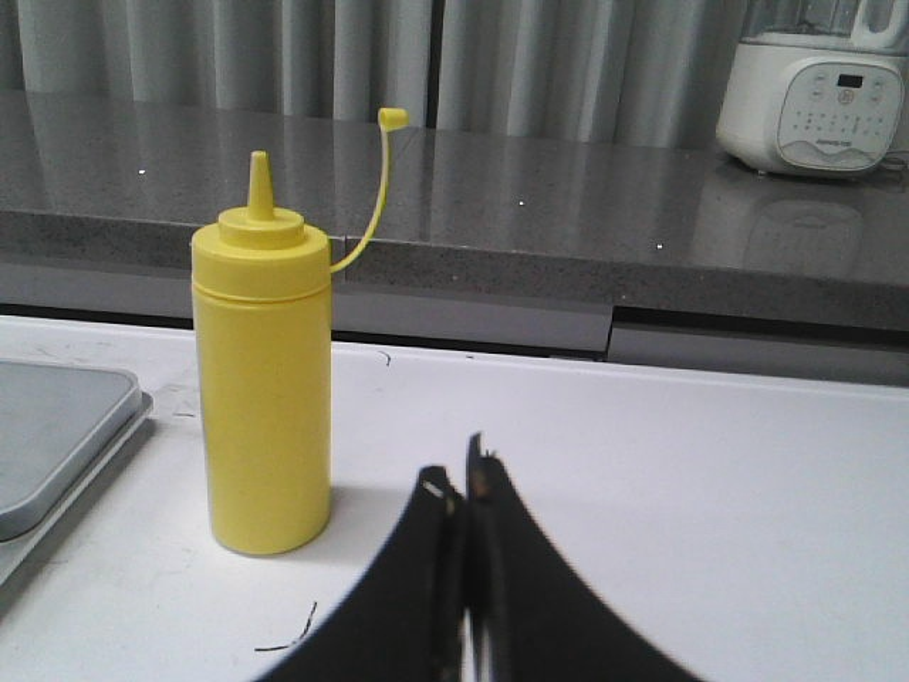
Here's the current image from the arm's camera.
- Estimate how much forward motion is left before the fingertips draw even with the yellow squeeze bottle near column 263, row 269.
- 192 mm
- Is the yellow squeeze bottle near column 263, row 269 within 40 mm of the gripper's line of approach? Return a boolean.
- false
